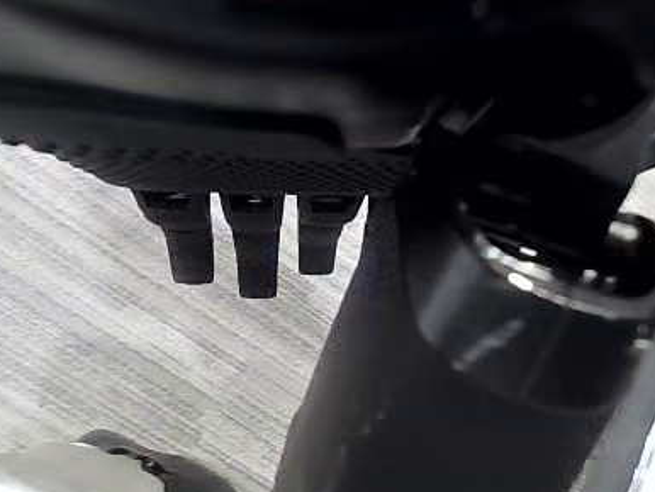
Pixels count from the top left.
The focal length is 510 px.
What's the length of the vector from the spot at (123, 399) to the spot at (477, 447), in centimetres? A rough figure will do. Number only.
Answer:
54
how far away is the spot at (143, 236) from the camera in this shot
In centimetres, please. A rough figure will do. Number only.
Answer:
57
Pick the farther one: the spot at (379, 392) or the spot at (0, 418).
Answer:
spot at (0, 418)
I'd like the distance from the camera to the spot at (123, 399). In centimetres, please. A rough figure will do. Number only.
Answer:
52
